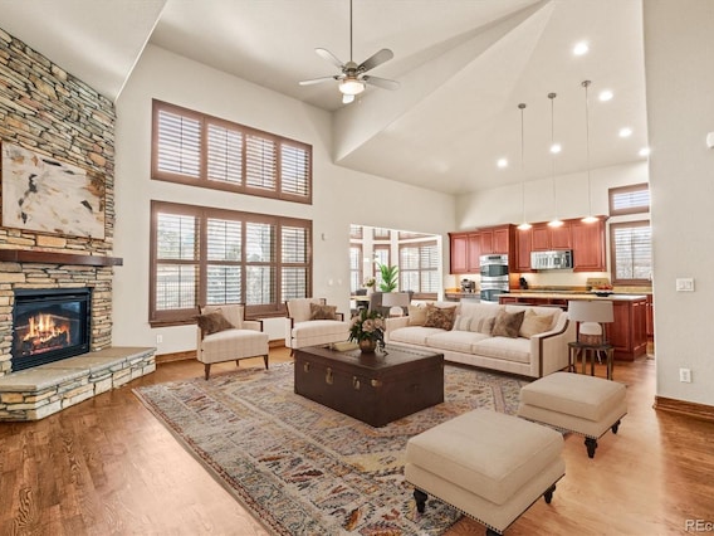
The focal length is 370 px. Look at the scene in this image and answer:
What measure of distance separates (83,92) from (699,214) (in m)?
6.88

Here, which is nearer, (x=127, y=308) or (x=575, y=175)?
(x=127, y=308)

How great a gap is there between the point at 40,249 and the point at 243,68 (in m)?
4.08

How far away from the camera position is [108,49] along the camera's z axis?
405 cm

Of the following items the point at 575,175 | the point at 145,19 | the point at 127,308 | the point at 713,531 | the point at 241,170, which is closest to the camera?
the point at 713,531

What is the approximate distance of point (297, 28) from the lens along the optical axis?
5015mm

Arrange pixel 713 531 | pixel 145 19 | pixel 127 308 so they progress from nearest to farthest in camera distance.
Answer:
pixel 713 531 < pixel 145 19 < pixel 127 308

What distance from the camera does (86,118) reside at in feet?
15.4

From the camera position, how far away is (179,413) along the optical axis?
3.50 metres

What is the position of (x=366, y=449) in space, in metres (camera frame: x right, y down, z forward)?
(0.07, 1.33, 2.70)

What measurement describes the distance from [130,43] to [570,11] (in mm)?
5110

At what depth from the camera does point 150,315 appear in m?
5.51

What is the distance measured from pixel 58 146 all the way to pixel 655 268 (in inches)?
258

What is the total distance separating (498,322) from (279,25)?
16.2ft

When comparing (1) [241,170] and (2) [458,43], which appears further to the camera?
(1) [241,170]

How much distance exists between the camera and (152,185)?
5.58 meters

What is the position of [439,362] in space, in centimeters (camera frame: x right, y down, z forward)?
(82, 94, 363)

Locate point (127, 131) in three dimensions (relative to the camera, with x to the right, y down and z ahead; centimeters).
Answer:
(-329, -196, 537)

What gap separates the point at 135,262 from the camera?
5.41 metres

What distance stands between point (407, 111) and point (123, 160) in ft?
14.6

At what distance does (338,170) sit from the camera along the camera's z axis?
7.89 metres

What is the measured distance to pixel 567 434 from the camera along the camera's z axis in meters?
2.94

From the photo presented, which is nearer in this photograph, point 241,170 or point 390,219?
point 241,170
